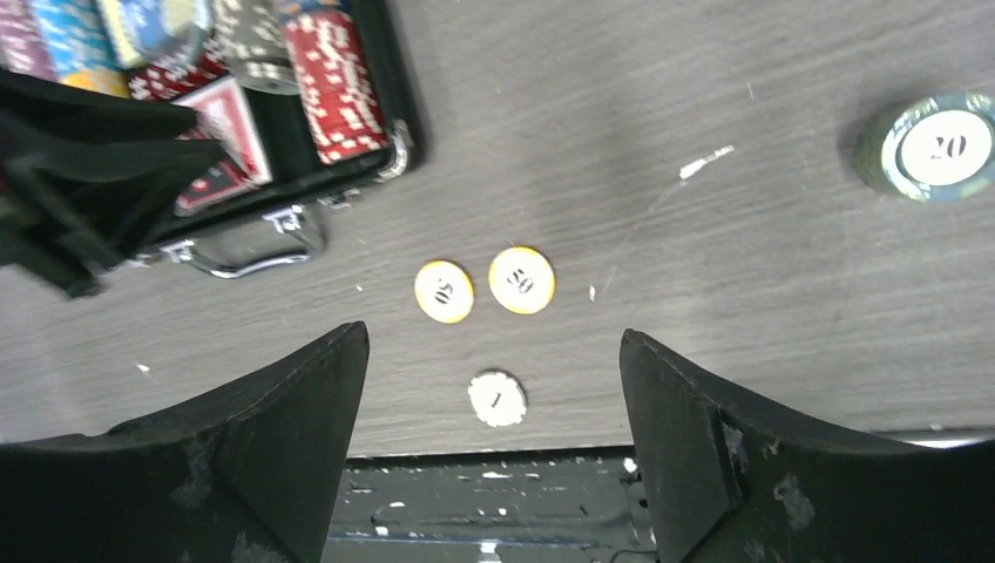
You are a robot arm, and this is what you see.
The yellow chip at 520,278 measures four centimetres across.
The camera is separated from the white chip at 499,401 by thirty-three centimetres.
